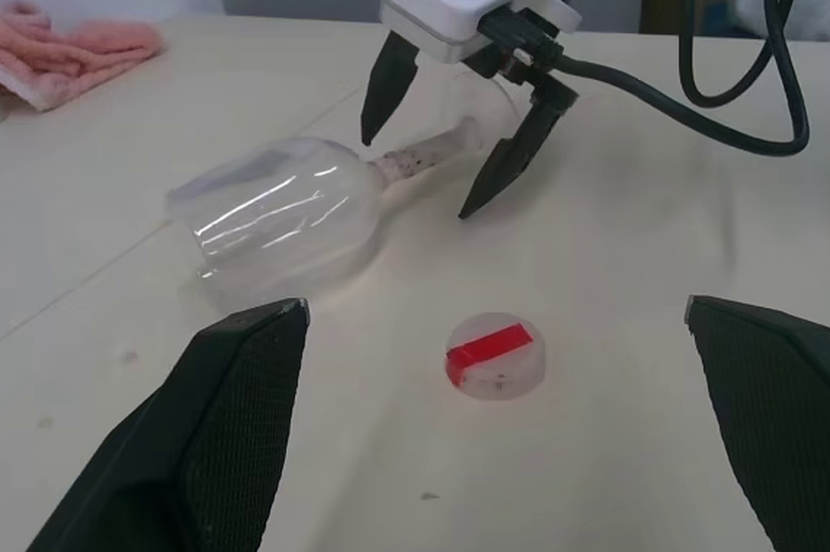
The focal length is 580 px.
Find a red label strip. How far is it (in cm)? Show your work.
Position in the image: (515, 337)
Edges: (448, 371), (523, 326)
Span in pixels = sqrt((523 - 448)**2 + (371 - 326)**2) = 87 px
True span ~ 3.5 cm
Distance = focal length * true span / span in pixels = 580 * 3.5 / 87 = 23.3 cm
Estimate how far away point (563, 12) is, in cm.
24.0
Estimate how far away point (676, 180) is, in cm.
31.1
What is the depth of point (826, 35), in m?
0.77
